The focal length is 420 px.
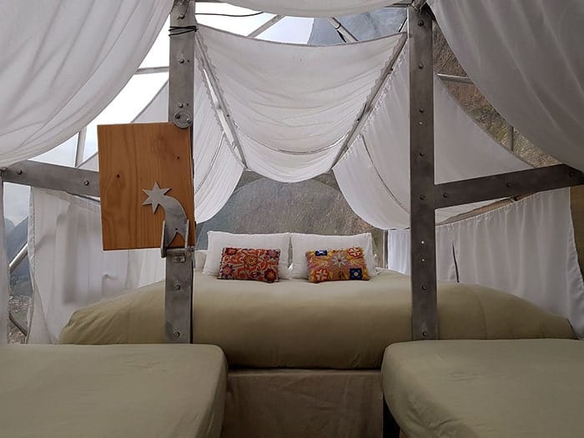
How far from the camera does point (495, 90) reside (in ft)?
5.03

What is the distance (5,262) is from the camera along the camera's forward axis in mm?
1607

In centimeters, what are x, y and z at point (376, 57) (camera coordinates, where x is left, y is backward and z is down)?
(-42, -211, -81)

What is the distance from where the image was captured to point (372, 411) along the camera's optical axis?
1653 mm

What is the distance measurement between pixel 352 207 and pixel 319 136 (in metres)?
1.56

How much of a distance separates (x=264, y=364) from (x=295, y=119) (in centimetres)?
152

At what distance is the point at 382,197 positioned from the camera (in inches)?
139

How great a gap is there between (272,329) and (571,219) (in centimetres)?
136

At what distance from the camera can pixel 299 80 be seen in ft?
7.18

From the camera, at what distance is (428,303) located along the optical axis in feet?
5.42

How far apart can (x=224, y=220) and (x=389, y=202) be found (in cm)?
299

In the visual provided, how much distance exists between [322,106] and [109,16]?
1.48 meters

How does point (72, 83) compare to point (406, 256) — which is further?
point (406, 256)

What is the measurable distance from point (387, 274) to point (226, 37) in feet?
6.74

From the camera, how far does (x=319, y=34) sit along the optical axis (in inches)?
193

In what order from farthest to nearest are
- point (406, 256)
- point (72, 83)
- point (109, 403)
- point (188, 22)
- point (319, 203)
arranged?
point (319, 203) → point (406, 256) → point (188, 22) → point (72, 83) → point (109, 403)

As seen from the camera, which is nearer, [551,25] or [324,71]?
[551,25]

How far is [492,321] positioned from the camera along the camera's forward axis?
1699mm

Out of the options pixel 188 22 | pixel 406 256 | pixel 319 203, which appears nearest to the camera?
pixel 188 22

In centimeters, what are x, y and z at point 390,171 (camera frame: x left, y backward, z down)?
(-70, -303, -34)

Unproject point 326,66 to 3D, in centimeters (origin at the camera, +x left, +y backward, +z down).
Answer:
(-17, -209, -75)

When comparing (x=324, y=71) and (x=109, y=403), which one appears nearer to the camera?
(x=109, y=403)

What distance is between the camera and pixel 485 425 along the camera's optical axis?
2.66ft
